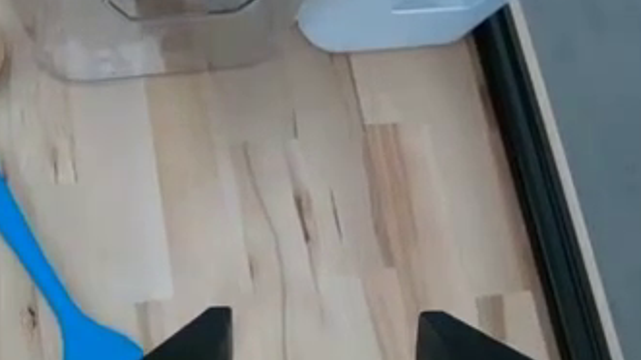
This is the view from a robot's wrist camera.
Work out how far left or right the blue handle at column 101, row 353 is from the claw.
Left 96 millimetres.
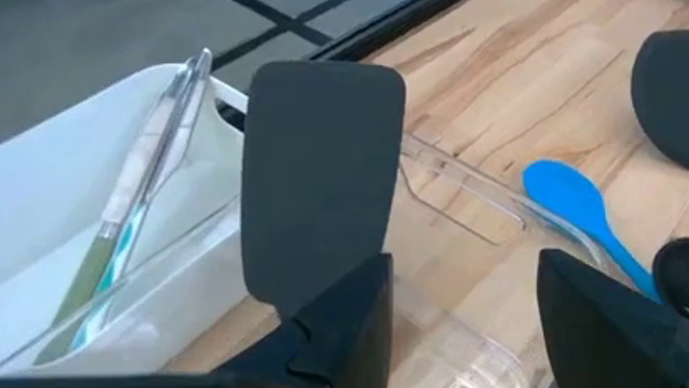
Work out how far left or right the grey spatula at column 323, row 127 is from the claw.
Left 57 millimetres.
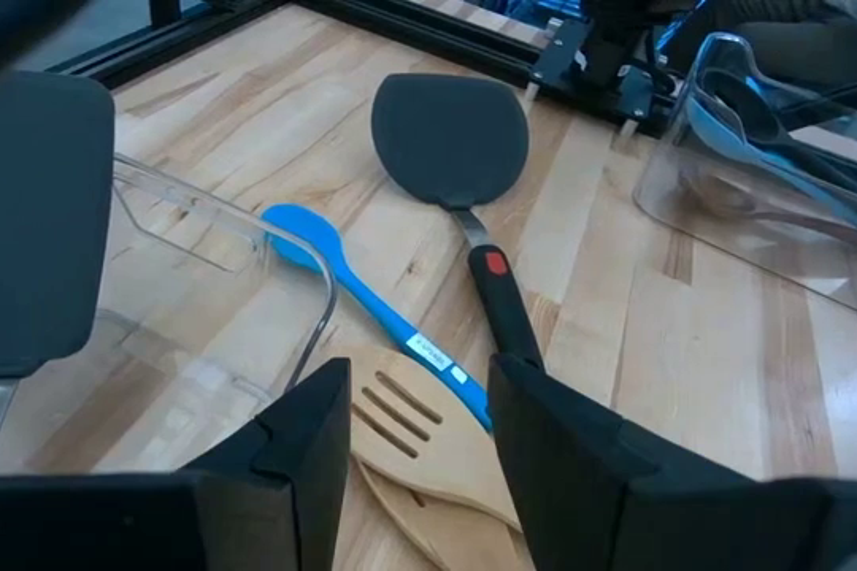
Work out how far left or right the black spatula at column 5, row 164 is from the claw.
Left 159 millimetres.
